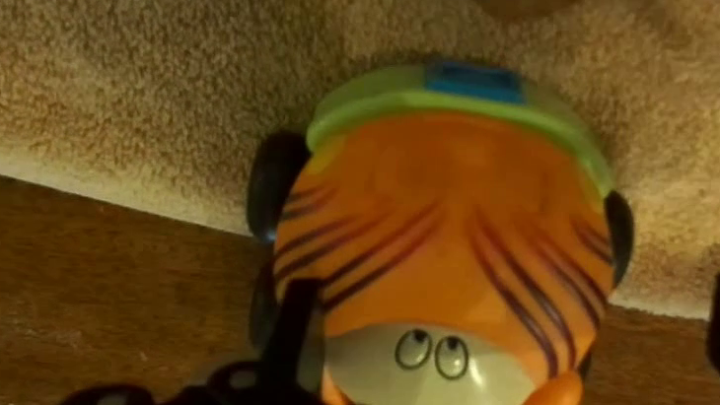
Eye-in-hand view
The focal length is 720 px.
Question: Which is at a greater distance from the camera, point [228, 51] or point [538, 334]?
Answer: point [228, 51]

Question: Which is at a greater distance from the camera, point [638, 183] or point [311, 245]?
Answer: point [638, 183]

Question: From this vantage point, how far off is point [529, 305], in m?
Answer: 0.147 m

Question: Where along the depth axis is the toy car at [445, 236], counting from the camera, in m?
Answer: 0.147 m

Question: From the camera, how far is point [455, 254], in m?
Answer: 0.146 m

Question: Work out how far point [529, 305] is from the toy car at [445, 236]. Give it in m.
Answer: 0.022 m

